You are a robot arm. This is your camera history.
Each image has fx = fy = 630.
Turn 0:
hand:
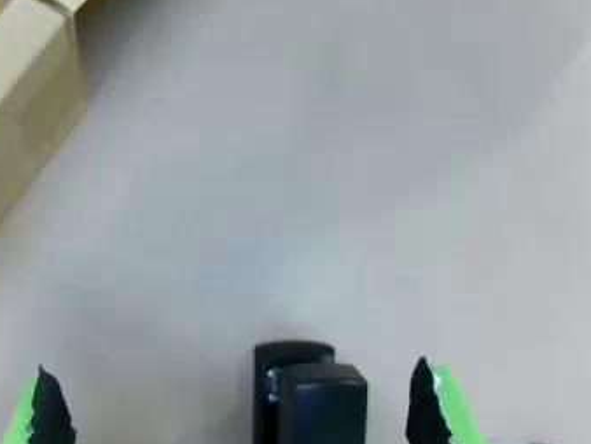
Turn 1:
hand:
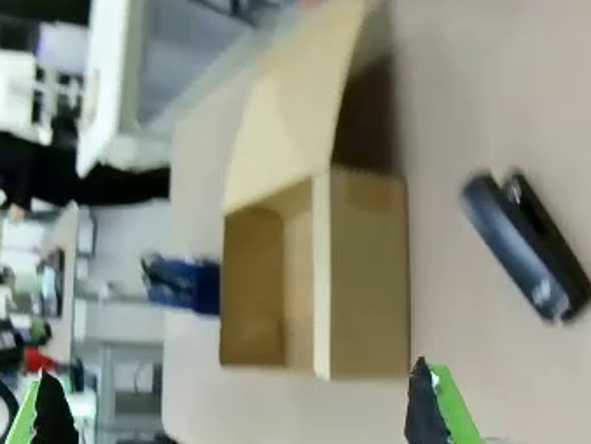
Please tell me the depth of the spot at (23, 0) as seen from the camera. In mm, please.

Around 5897 mm.

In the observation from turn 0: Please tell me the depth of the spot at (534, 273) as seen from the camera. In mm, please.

The camera is 288 mm from the spot at (534, 273).

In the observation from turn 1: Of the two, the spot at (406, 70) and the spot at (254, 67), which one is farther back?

That's the spot at (254, 67).

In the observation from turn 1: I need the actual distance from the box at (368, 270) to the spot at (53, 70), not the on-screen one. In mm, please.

4836 mm or so.

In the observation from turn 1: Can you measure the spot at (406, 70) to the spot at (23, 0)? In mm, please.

roughly 6416 mm

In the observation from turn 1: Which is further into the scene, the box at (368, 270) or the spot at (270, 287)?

My answer is the spot at (270, 287).

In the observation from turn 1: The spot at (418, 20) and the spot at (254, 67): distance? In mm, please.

Roughly 376 mm.

